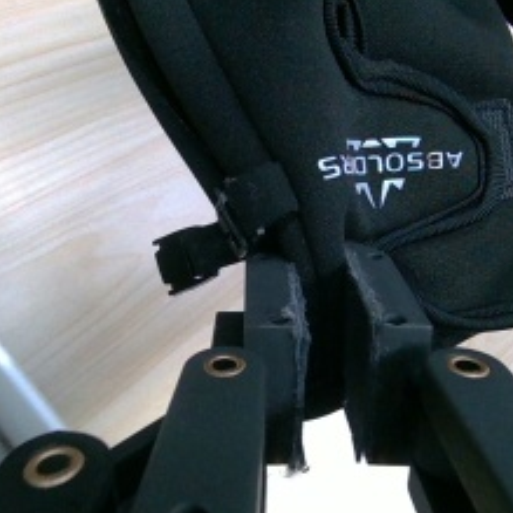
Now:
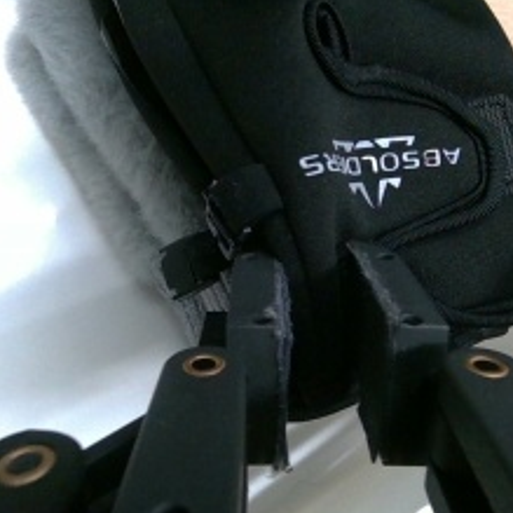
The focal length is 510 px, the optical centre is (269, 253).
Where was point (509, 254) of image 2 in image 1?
moved
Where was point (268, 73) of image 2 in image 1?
moved
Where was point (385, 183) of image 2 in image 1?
moved
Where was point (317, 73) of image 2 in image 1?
moved
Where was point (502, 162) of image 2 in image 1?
moved
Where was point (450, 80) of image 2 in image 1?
moved
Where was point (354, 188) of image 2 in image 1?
moved
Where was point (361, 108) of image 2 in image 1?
moved
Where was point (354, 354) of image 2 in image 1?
on the gripper
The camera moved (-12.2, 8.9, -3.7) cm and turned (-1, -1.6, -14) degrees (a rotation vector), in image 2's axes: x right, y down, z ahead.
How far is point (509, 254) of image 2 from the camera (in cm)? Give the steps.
Match in image 1: it moved, so can't triangulate
Depth ≈ 10.9 cm
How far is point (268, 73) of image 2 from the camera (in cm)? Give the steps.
Match in image 1: it moved, so can't triangulate
Depth ≈ 9.9 cm
